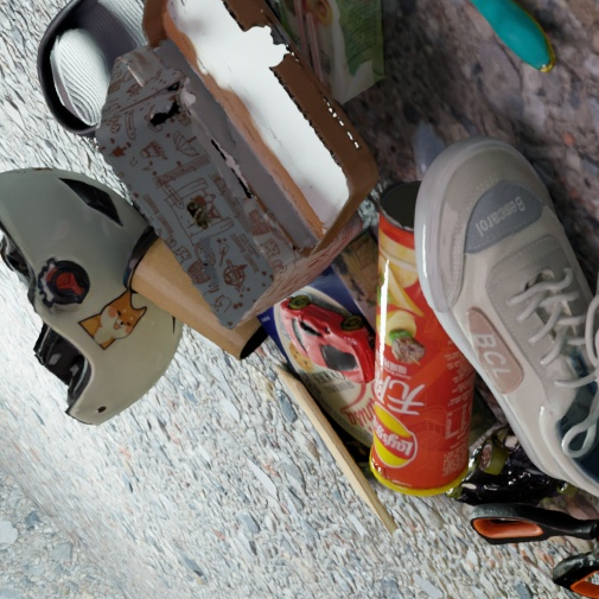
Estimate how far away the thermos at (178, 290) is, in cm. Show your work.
Opposite edges: (133, 249), (252, 352)
Actual size across the view ≈ 14.4 cm
Size in the image = sqrt((252 - 133)^2 + (352 - 249)^2) = 157 px
Focal length ≈ 1090 px
Distance = focal length * actual size / size in the image = 1090 * 14.4 / 157 = 100.0 cm
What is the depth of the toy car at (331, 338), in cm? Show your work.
Opposite edges: (277, 308), (374, 359)
Actual size across the view ≈ 8.2 cm
Size in the image = sqrt((374 - 277)^2 + (359 - 308)^2) = 110 px
Distance = focal length * actual size / size in the image = 1090 * 8.2 / 110 = 81.3 cm
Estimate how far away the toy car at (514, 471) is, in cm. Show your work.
Opposite edges: (448, 492), (565, 492)
Actual size across the view ≈ 8.5 cm
Size in the image = 565 - 448 = 117 px
Distance = focal length * actual size / size in the image = 1090 * 8.5 / 117 = 79.2 cm
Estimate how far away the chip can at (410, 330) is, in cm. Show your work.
Opposite edges: (420, 182), (410, 495)
Actual size across the view ≈ 20.4 cm
Size in the image = sqrt((420 - 410)^2 + (495 - 182)^2) = 313 px
Distance = focal length * actual size / size in the image = 1090 * 20.4 / 313 = 71.0 cm
